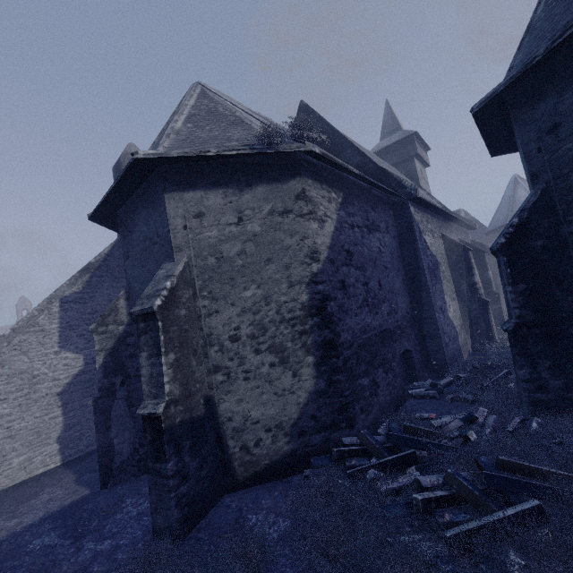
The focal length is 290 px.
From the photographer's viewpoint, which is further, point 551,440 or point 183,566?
point 551,440

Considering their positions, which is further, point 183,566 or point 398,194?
point 398,194

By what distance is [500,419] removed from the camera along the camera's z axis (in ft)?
20.0

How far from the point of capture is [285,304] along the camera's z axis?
21.7 ft

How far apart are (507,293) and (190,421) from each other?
290 inches

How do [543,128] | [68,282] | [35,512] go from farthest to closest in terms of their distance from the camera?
[68,282], [35,512], [543,128]

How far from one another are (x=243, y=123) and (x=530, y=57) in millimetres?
6237

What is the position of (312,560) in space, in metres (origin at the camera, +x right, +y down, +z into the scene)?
(0.33, 3.42, 3.57)

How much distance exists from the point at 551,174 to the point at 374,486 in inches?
275

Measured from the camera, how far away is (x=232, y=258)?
6.59 m

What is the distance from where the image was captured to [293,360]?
6496 millimetres

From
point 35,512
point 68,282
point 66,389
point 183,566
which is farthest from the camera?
point 68,282

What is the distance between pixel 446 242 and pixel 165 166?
42.5 ft

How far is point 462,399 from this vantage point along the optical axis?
8.23 metres

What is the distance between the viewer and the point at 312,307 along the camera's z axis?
6688 mm

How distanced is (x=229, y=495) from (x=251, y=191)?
6.68 meters

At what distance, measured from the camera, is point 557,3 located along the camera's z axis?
577 centimetres

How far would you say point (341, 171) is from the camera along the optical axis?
28.3 feet

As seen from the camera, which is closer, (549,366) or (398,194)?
(549,366)

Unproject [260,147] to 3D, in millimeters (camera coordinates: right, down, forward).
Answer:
(-565, -3085, 6348)

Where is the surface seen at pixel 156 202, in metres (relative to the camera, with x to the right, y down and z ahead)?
(-3.12, -2.00, 6.85)

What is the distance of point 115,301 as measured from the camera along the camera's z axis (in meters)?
7.96

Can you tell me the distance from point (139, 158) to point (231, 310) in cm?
371
